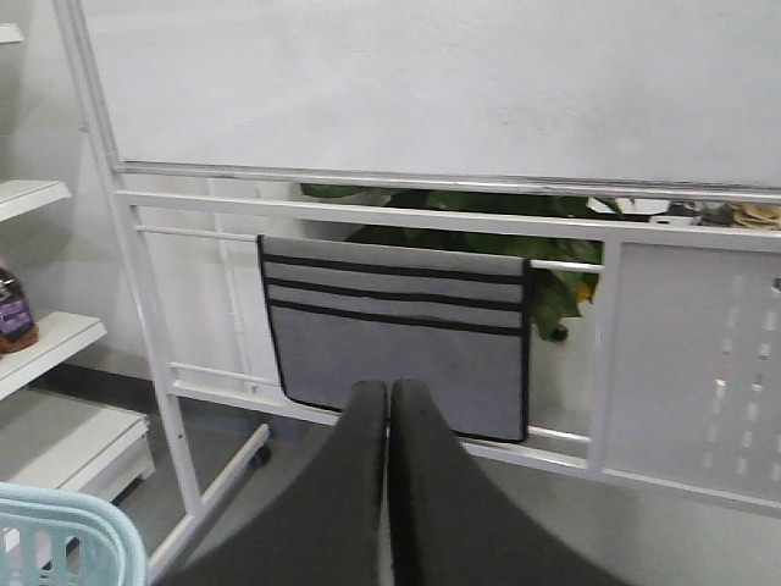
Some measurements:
side shift to align with the basket:
18 centimeters left.
the basket vertical alignment error from the gripper axis, hand camera:
19 centimeters down.
the basket axial distance ahead of gripper:
17 centimeters.
